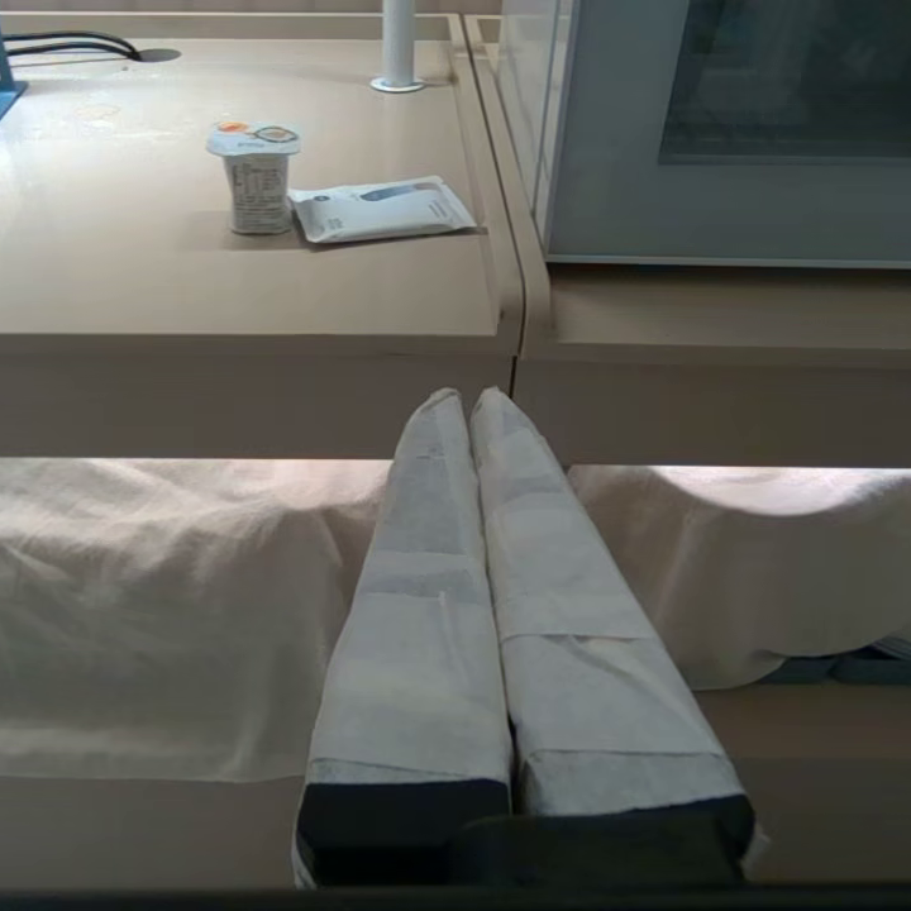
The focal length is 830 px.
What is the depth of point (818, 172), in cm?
48.9
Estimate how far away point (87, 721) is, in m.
0.828
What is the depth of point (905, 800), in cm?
87.4
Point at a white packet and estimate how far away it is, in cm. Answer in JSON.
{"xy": [410, 206], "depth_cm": 60.2}
